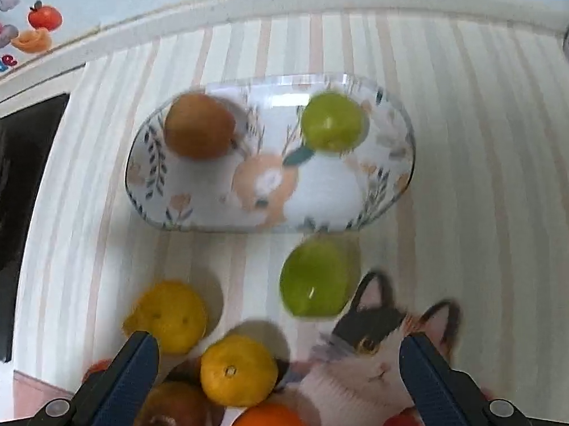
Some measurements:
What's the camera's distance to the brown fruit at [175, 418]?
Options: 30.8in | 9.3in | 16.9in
9.3in
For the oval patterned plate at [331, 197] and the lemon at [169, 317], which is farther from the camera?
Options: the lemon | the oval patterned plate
the oval patterned plate
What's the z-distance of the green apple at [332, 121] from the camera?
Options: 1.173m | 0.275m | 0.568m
0.275m
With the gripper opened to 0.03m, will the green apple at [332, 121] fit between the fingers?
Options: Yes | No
No
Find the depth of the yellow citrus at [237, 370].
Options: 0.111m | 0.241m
0.241m
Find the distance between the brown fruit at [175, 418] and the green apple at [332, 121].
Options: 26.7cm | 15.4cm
26.7cm
